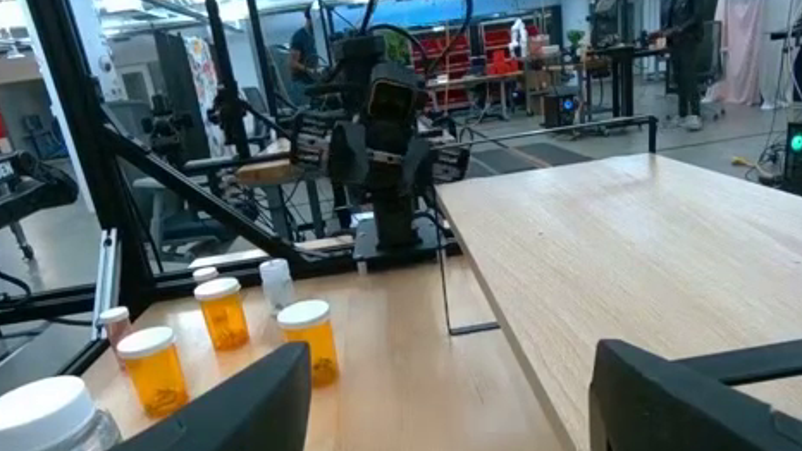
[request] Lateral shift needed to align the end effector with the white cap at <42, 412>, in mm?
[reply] Left 194 mm.
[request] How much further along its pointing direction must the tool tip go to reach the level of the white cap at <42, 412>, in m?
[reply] 0.133 m.
